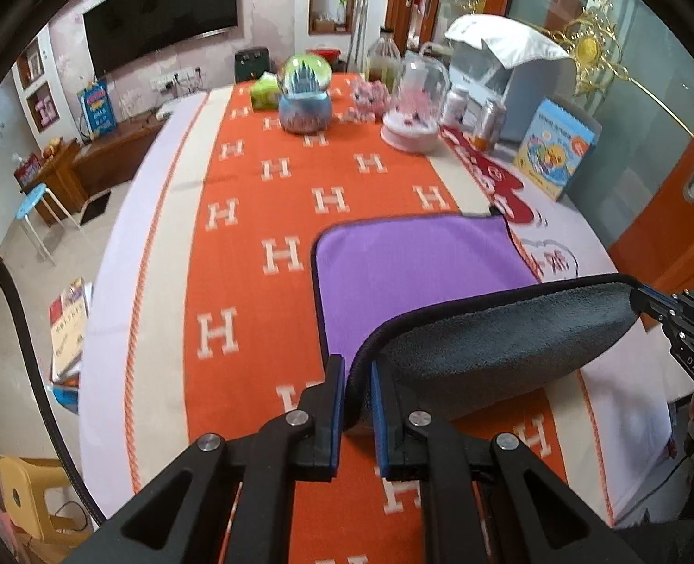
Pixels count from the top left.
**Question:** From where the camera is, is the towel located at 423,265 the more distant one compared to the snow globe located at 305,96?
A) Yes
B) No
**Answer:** B

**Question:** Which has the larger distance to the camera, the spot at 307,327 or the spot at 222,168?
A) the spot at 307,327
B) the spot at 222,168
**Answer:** B

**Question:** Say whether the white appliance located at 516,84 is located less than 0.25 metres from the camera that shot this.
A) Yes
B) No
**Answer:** B

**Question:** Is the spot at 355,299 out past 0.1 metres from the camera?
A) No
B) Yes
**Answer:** B

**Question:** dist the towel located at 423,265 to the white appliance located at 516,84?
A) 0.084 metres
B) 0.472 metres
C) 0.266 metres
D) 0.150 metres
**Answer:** B

